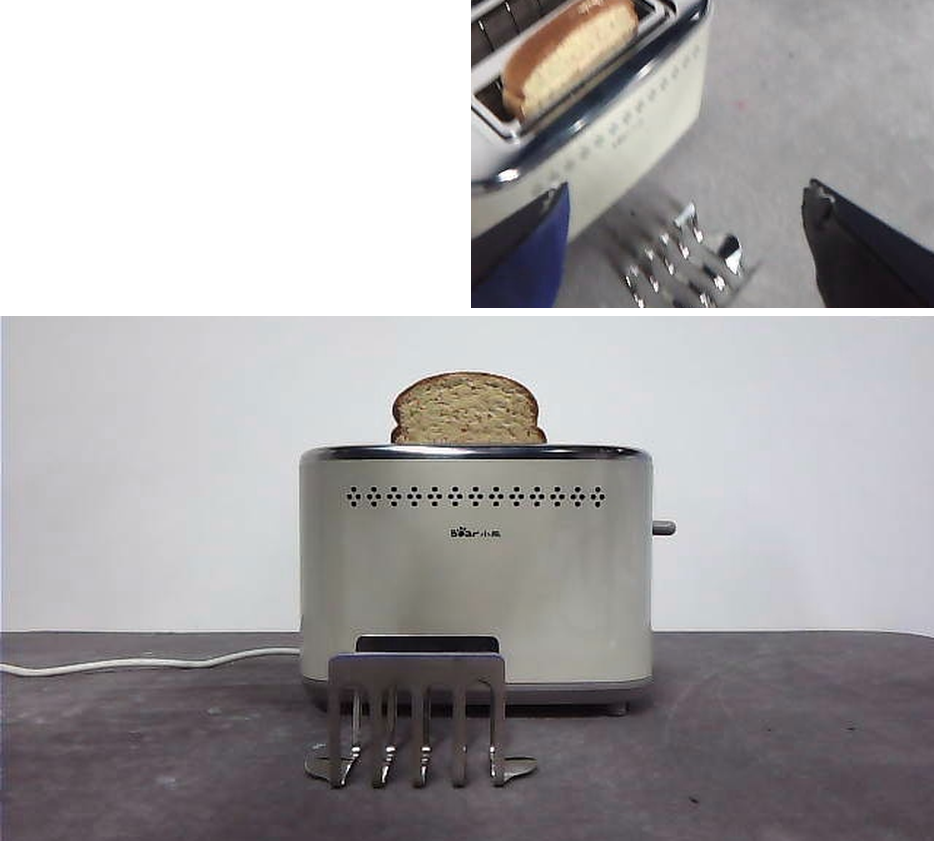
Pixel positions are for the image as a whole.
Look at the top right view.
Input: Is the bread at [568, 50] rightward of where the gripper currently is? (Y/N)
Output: N
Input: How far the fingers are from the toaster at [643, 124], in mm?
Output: Around 315 millimeters, I'd say.
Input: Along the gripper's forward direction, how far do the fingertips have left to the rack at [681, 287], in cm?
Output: I'd say 28.5 centimeters.
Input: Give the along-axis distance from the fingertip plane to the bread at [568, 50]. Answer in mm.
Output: The bread at [568, 50] is 230 millimeters ahead.
